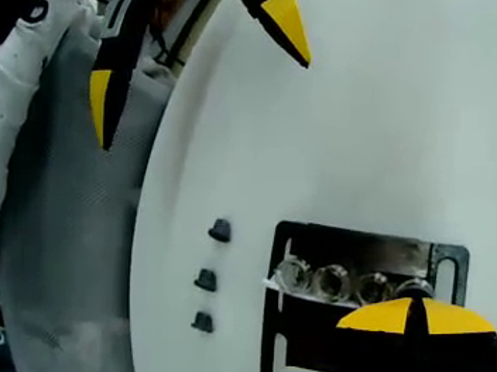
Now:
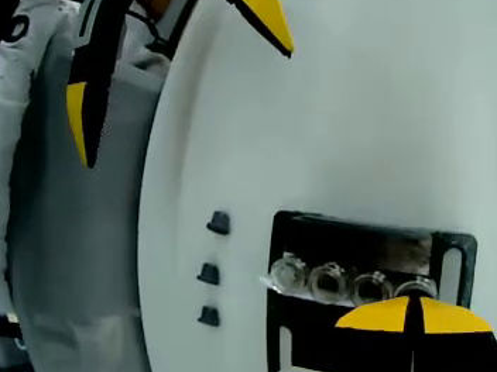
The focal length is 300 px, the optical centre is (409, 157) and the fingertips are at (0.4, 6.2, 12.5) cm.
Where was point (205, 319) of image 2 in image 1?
[199, 325]
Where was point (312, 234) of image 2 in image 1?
[319, 237]
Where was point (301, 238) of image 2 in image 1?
[305, 241]
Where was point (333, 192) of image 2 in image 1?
[334, 203]
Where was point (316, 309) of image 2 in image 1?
[319, 309]
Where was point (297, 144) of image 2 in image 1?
[300, 157]
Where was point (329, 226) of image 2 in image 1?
[335, 230]
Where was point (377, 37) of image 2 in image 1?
[380, 60]
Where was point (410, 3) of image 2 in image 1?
[411, 32]
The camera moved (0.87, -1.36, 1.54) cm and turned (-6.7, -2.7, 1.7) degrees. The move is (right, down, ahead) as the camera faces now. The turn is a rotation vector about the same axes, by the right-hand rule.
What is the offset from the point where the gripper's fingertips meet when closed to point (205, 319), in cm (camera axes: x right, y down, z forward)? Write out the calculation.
Match in image 1: (199, 325)
Lens distortion: significant, but it mostly cancels in the depth
Corrected for the turn = (199, 325) rotated by (6.7, 2.7, -1.7) degrees = (234, 283)
Shift in y = 283 - 319 = -36 px
Pixels from centre = 283 - 157 = 126 px
Depth = (focal length × move down - pixels from centre × move ahead) / shift = (300 × (-1.36) - 126 × 1.54) / (-36) = (-408 - 194.04) / (-36) = -602.04 / (-36) = 16.7 cm
Right of the camera ≈ -15.8 cm
Down from the camera ≈ 12.5 cm
From the fingertips = (right, down, depth) - fingertips = (-15.8, 12.5, 16.7) - (0.4, 6.2, 12.5) = (-16.2, 6.3, 4.2) cm
Between the fingers? no
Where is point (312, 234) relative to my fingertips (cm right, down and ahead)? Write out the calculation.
Match in image 1: (319, 237)
Lens distortion: small
Corrected for the turn = (319, 237) rotated by (6.7, 2.7, -1.7) degrees = (338, 202)
Shift in y = 202 - 234 = -32 px
Pixels from centre = 202 - 157 = 45 px
Depth = (focal length × move down - pixels from centre × move ahead) / shift = (300 × (-1.36) - 45 × 1.54) / (-32) = (-408 - 69.3) / (-32) = -477.3 / (-32) = 14.9 cm
Right of the camera ≈ -5.1 cm
Down from the camera ≈ 4.1 cm
From the fingertips = (right, down, depth) - fingertips = (-5.1, 4.1, 14.9) - (0.4, 6.2, 12.5) = (-5.5, -2.1, 2.4) cm
Between the fingers? no
